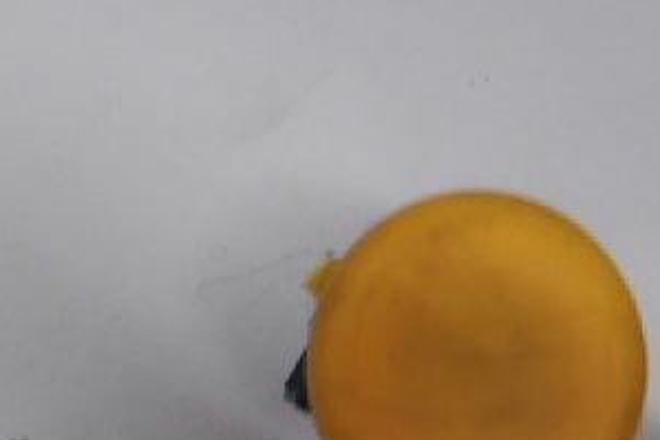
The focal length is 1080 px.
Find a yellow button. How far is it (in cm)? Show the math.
Position in the image: (480, 368)
Opposite edges: (307, 367), (645, 367)
Span in the image = 645 - 307 = 338 px
True span ~ 3.8 cm
Distance = focal length * true span / span in the image = 1080 * 3.8 / 338 = 12.1 cm
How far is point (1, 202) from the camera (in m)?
0.19
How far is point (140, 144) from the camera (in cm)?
19.5
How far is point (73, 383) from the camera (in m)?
0.19
